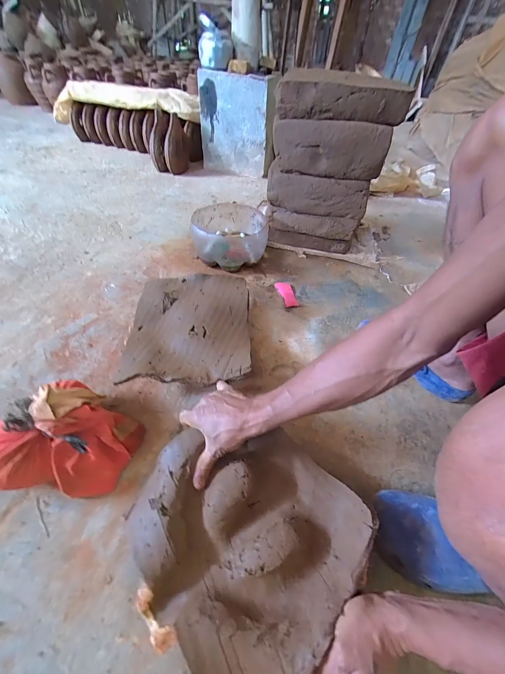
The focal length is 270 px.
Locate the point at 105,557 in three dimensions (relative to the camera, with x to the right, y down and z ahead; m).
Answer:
(-0.205, 0.307, 0.374)

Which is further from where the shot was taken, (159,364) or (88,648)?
(159,364)

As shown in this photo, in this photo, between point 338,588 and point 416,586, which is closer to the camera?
point 338,588

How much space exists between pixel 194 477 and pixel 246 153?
1495mm

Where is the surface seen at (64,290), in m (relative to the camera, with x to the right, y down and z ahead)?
(-0.508, -0.125, 0.728)

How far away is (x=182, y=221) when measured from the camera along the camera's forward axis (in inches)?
41.40

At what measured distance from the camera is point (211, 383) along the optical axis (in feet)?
1.622

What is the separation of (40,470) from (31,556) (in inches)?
4.25

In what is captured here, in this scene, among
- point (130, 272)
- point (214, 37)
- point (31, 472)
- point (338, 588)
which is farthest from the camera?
point (214, 37)

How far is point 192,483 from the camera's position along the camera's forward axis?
399 millimetres

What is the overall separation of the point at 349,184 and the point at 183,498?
835mm

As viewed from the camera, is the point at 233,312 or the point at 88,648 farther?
the point at 233,312

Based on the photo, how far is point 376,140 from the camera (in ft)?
2.202

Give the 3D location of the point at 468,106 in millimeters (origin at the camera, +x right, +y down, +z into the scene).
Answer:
(1317, -1406, 1641)

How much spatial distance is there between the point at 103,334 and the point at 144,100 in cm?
155.7

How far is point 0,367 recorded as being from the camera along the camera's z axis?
0.559 metres

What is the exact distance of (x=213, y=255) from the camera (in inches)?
30.34

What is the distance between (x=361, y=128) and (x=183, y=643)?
96.7 cm

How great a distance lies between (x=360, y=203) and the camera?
2.590 feet

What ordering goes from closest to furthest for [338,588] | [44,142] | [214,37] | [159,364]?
[338,588] → [159,364] → [214,37] → [44,142]

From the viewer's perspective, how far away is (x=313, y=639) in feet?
0.926

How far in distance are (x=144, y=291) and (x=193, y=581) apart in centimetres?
54.5

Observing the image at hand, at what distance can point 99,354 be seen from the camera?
603 mm
